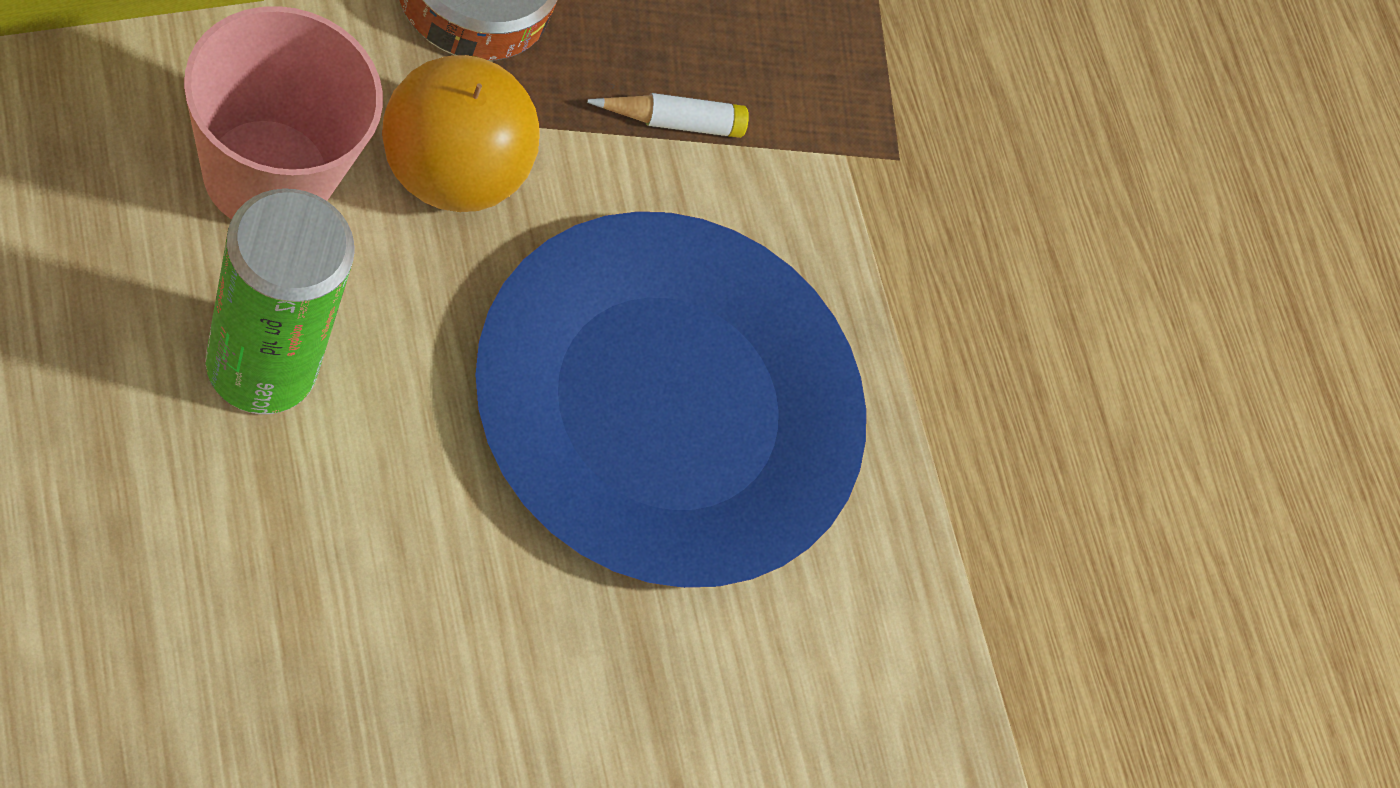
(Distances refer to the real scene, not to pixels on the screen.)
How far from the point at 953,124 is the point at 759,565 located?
56.47 inches

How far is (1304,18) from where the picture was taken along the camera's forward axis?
2.53 meters

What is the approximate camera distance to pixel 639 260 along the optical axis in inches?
39.08

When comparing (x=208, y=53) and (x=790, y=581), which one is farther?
(x=790, y=581)

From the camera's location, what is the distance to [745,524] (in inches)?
37.50

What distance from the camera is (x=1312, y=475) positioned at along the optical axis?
7.365 ft

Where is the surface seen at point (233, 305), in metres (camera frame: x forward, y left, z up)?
(0.819, 0.200, 0.038)

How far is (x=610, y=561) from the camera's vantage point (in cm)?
91.7

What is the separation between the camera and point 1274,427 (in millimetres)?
2255

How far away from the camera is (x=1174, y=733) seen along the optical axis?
2.06 metres

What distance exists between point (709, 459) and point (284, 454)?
0.21 m

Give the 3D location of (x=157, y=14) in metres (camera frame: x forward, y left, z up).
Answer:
(0.976, 0.277, 0.194)

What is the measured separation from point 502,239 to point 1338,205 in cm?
170.9

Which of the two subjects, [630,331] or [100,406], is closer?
[100,406]

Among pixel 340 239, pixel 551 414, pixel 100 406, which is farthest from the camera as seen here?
pixel 551 414

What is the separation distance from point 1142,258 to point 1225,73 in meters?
0.33

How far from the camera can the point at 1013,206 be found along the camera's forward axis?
2.27 m
